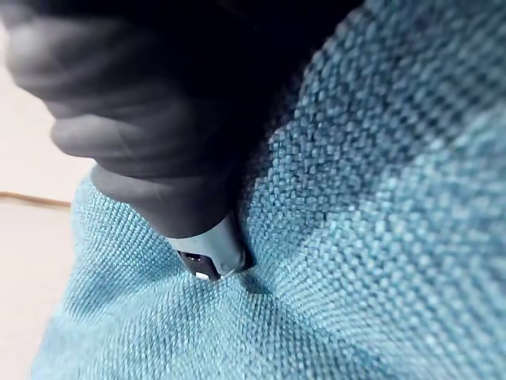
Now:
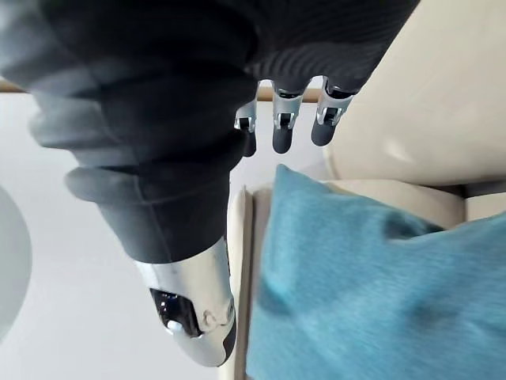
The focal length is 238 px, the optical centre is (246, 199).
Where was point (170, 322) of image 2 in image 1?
on the gripper
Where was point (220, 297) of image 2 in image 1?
on the gripper
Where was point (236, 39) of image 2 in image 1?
on the gripper
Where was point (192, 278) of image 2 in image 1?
moved
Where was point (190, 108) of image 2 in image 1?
on the gripper
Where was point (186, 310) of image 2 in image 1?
on the gripper
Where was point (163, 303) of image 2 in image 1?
on the gripper
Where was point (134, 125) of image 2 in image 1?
on the gripper
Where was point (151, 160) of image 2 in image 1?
on the gripper
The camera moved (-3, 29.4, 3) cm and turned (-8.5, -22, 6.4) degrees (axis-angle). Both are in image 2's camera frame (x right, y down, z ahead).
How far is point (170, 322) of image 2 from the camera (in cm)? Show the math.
Same point in image 1: it moves with the camera, so can't triangulate
Depth by eye: about 8.8 cm
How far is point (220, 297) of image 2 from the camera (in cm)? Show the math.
Same point in image 1: it moves with the camera, so can't triangulate
Depth by eye: about 9.5 cm
